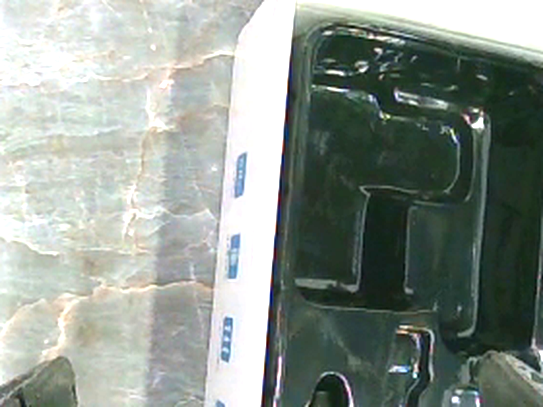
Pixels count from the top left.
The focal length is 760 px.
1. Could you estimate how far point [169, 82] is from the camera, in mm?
Around 300 millimetres
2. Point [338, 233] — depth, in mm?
Around 303 millimetres
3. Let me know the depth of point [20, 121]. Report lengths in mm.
Around 282 millimetres
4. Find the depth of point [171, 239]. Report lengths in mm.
Around 294 millimetres
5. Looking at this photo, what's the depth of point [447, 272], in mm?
Around 312 millimetres
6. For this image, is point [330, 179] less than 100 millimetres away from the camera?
No
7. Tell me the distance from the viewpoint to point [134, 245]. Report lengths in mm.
Around 290 millimetres
